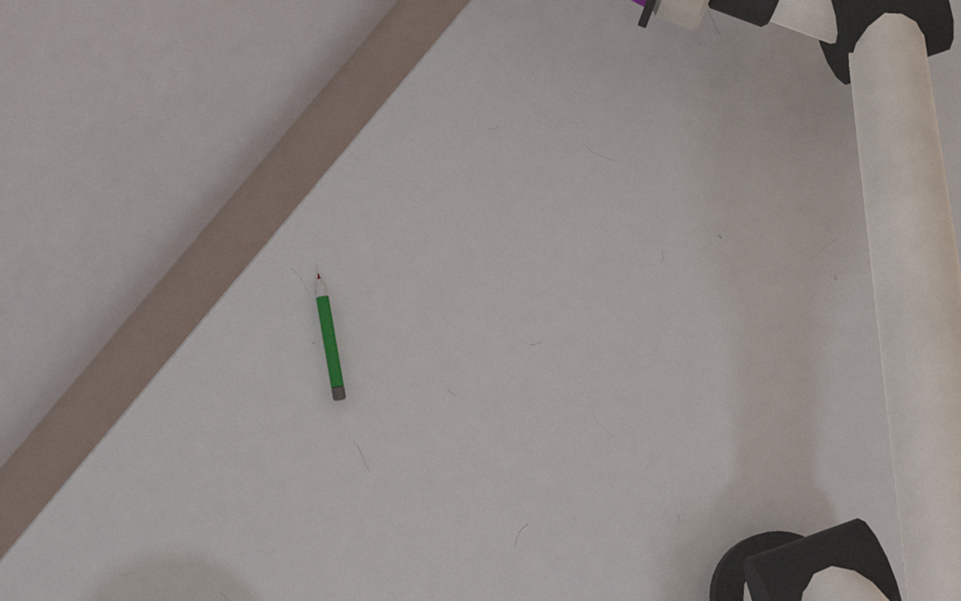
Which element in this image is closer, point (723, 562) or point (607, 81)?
point (723, 562)

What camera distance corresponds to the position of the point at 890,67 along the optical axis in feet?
3.506

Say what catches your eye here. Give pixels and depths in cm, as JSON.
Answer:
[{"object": "pen", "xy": [329, 342], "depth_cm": 116.3}]

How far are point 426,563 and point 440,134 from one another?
11.64 inches

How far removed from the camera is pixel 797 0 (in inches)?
43.88

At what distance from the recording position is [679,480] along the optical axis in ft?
3.795

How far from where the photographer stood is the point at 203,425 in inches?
45.69

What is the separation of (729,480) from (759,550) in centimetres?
6.1

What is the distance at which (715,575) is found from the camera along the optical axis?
3.701ft

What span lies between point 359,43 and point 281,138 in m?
0.090

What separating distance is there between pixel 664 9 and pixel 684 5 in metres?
0.014

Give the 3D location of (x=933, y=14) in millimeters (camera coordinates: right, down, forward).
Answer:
(291, -183, 1106)

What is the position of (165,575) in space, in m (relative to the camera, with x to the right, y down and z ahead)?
(-0.208, 0.182, 1.141)

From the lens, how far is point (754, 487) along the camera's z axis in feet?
3.794

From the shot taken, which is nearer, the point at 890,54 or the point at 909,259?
the point at 909,259

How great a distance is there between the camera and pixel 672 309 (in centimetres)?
117.9

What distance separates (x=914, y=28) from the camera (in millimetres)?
1100

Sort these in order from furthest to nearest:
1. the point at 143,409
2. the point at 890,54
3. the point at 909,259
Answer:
1. the point at 143,409
2. the point at 890,54
3. the point at 909,259
